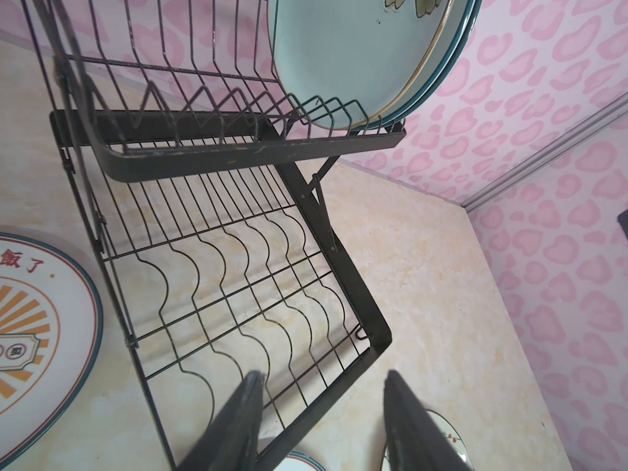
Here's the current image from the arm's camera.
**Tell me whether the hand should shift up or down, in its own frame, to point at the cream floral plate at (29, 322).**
down

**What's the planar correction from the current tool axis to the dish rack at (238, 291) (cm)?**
left 11.4 centimeters and down 13.7 centimeters

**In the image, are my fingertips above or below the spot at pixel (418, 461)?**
above

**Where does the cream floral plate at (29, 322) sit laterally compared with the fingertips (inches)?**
left 11.0 inches

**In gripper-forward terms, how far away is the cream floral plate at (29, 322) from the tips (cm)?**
12.5 centimeters

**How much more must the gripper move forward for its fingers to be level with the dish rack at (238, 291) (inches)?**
8.8 inches

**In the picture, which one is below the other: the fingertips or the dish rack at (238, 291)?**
the fingertips

